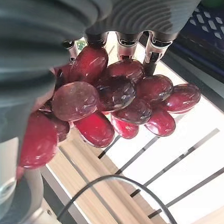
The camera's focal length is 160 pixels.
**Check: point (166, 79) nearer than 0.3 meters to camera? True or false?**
true

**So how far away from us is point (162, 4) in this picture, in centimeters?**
7.4 centimeters

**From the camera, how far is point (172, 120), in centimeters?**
13.2 centimeters

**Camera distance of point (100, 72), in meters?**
0.114 meters

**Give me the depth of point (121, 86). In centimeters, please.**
9.9 centimeters

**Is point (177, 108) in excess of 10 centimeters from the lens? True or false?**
true

